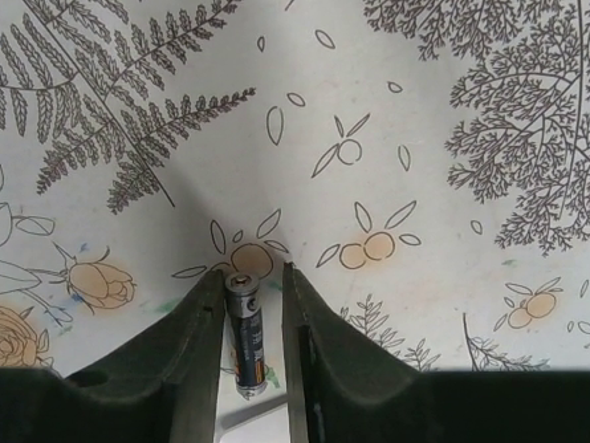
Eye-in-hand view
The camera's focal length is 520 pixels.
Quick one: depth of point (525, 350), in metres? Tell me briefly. 0.181 m.
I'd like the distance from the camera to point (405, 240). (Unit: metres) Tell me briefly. Looks like 0.152 m.
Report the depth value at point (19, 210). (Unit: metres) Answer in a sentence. That's 0.131 m.
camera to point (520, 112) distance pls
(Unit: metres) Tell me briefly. Estimated at 0.136 m.
